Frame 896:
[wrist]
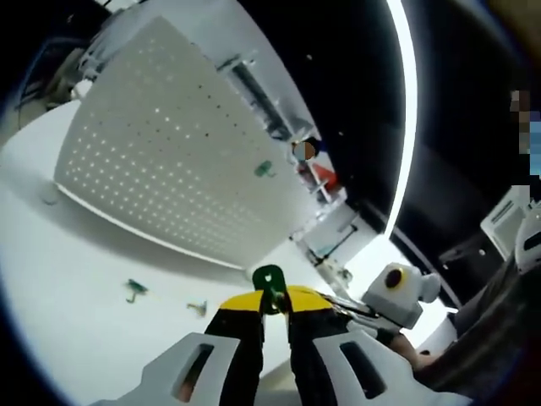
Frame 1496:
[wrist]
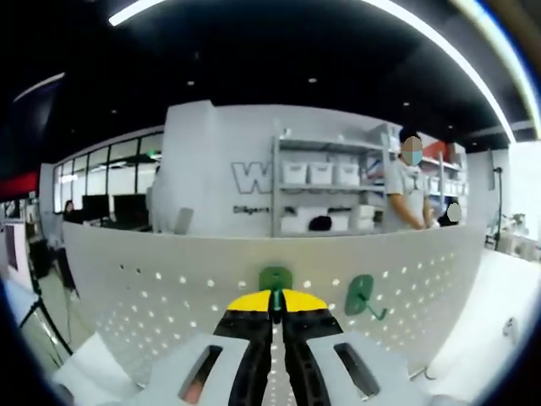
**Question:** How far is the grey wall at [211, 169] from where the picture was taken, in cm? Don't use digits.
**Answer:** two hundred forty-eight centimetres

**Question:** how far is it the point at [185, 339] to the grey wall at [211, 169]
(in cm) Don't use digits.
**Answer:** two hundred fifty-seven centimetres

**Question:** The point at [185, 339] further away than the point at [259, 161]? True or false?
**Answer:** false

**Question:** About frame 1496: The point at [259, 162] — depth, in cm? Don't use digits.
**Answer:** two hundred fifty-six centimetres

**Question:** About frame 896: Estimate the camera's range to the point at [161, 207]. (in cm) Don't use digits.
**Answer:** thirty-four centimetres

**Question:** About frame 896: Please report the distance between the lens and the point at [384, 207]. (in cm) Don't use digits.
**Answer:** four hundred eight centimetres

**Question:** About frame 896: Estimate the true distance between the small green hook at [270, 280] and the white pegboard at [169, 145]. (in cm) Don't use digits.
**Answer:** twenty-nine centimetres

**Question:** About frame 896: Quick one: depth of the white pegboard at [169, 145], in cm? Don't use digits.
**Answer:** twenty-seven centimetres

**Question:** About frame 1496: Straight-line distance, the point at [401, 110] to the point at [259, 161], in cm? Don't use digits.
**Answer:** two hundred sixty-nine centimetres

